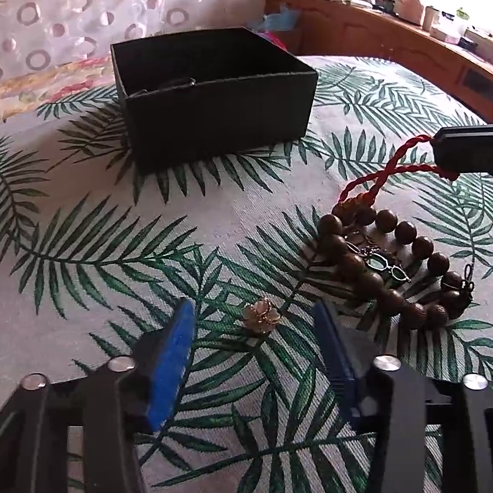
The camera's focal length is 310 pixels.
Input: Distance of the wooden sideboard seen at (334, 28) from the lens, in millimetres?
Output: approximately 1431 mm
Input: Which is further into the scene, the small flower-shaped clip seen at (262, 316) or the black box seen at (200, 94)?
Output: the black box
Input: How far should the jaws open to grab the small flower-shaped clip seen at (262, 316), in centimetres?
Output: approximately 1.5 cm
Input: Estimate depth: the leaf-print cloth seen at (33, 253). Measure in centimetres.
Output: approximately 14.2 cm
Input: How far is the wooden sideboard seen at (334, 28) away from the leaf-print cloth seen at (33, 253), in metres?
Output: approximately 1.803 m
